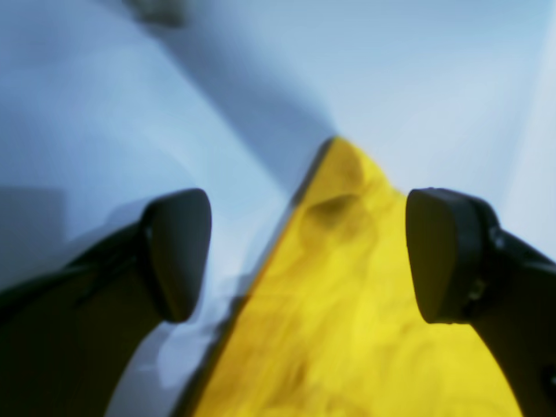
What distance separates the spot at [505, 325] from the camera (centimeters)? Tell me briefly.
The depth of the spot at [505, 325] is 6.5 cm.
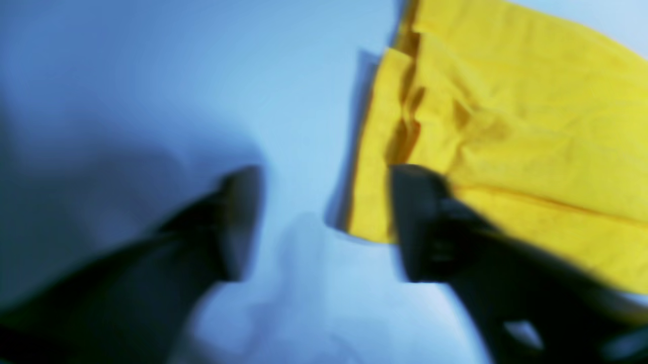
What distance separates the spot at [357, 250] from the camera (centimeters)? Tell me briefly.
The depth of the spot at [357, 250] is 18.3 cm.
